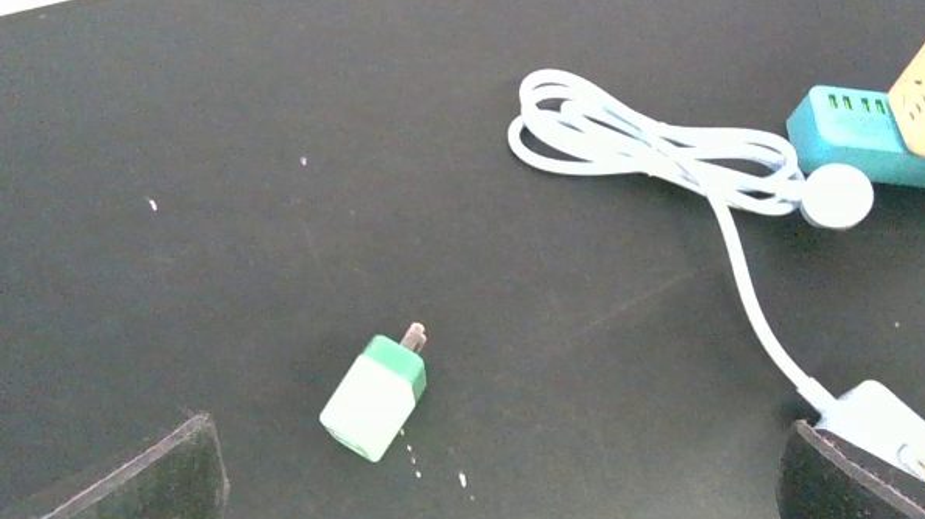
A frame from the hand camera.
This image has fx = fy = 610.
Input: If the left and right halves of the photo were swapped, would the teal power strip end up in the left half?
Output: yes
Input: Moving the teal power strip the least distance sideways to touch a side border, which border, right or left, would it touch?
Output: right
